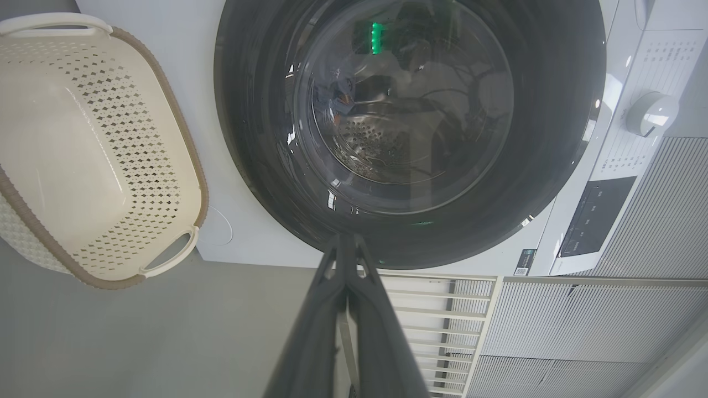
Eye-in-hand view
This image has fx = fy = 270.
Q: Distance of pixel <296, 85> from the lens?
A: About 364 mm.
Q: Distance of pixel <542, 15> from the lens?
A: About 258 mm.
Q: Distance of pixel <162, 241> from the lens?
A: About 386 mm.
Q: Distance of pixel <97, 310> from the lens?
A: About 385 mm.
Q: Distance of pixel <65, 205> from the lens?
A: About 357 mm.
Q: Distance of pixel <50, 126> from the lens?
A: About 339 mm.
